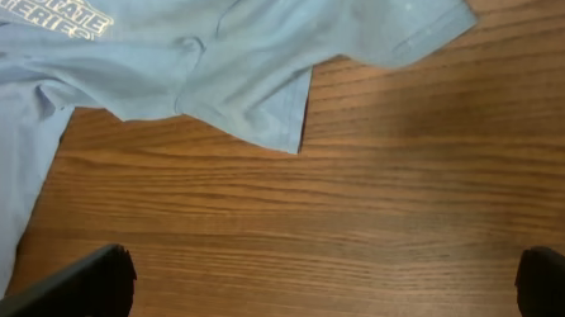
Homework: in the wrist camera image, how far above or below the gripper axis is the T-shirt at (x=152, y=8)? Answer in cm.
Seen from the wrist camera, the T-shirt sits off the gripper axis vertically, at 1.7 cm up.
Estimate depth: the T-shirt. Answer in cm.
The photo places the T-shirt at a depth of 30.6 cm.
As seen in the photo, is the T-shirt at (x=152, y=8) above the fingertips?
Yes.
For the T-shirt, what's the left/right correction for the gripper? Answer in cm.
Measured left/right from the fingertips, the T-shirt sits 13.0 cm left.
